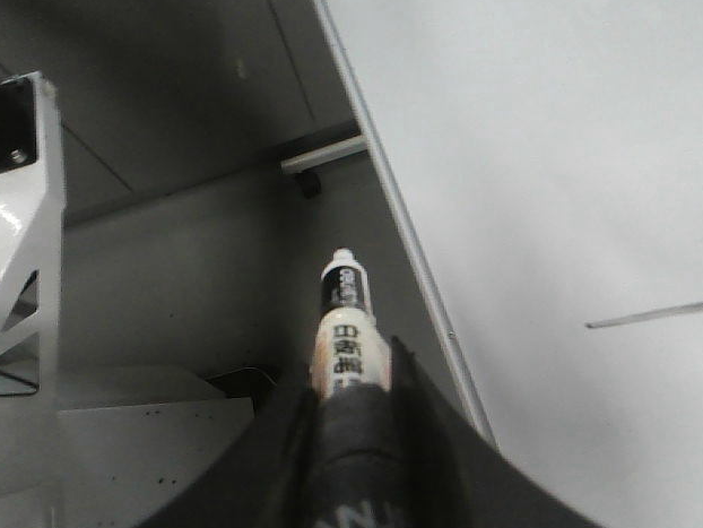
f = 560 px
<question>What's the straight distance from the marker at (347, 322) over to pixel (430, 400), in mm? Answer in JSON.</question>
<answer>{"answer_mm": 44}</answer>
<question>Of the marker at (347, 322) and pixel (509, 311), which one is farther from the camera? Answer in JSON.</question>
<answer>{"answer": "pixel (509, 311)"}</answer>
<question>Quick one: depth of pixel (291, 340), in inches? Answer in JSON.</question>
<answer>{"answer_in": 45}</answer>
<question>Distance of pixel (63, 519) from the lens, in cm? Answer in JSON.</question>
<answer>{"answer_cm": 49}</answer>
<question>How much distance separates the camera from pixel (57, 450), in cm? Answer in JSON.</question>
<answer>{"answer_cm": 52}</answer>
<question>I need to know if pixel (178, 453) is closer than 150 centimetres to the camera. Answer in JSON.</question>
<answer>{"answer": true}</answer>
